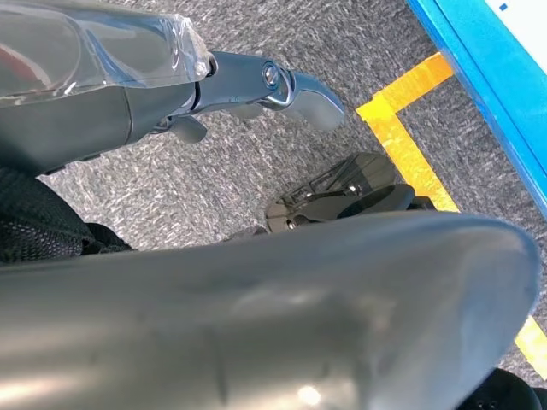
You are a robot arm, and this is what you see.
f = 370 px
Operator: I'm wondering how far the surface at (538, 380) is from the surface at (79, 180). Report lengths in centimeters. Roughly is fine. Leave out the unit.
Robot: 62
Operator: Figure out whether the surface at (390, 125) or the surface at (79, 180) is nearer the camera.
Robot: surface at (390, 125)
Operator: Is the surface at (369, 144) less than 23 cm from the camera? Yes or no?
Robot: no
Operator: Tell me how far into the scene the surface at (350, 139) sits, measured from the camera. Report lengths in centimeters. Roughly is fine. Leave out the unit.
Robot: 42
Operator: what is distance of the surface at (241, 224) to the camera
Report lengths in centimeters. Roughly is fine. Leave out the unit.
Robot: 47
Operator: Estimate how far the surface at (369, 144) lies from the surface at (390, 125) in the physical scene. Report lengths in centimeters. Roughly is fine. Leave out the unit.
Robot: 3
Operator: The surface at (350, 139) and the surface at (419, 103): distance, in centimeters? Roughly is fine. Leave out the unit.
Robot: 8
